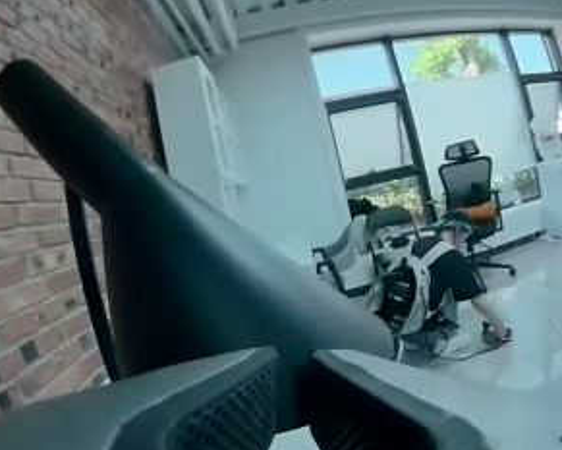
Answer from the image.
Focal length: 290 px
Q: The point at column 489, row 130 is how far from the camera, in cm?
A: Approximately 292.0 cm.
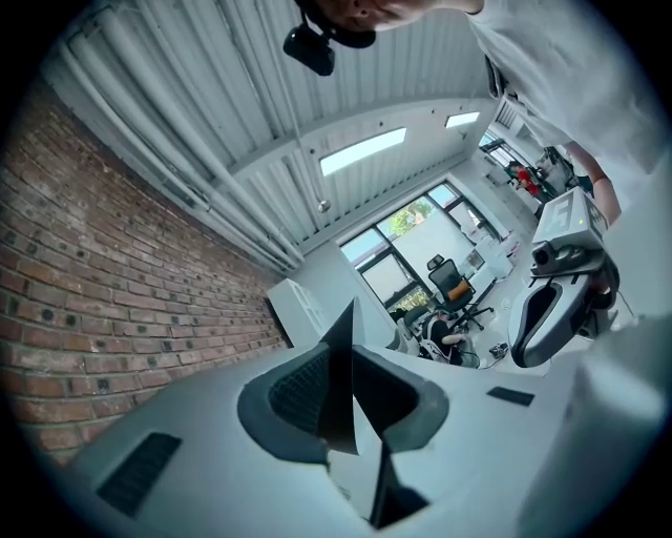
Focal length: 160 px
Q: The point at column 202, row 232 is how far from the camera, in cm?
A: Approximately 106.8 cm.
